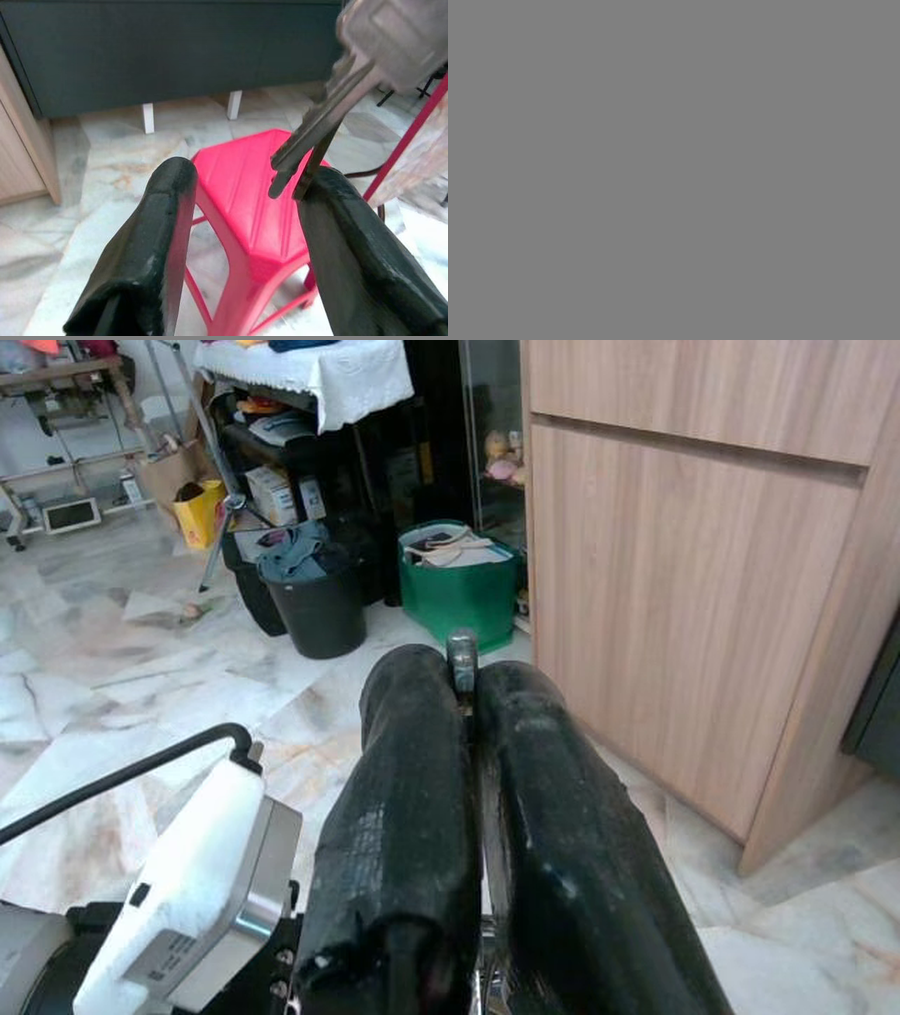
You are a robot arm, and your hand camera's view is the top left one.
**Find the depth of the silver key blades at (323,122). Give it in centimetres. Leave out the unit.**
6.6

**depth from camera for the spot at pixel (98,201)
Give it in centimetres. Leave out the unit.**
96.2

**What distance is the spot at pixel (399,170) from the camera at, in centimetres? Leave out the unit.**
65.8

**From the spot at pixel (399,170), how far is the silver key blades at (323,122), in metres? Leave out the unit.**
0.708

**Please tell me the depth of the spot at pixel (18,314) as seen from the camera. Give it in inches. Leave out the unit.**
27.9

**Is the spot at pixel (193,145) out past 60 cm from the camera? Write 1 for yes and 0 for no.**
1

